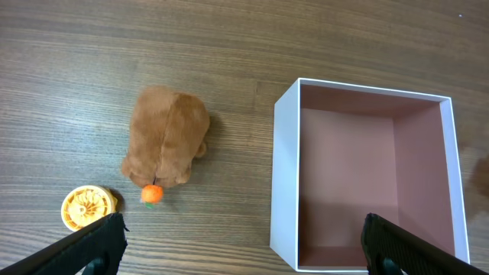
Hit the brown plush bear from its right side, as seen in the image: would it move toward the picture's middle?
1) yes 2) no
2
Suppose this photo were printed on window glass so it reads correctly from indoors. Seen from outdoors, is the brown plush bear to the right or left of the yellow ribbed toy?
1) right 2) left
2
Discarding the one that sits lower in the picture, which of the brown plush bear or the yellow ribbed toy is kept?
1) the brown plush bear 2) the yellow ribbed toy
1
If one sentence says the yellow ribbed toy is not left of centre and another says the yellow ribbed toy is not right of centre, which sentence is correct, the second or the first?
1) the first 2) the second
2
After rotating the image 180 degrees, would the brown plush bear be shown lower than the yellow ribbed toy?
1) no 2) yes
2
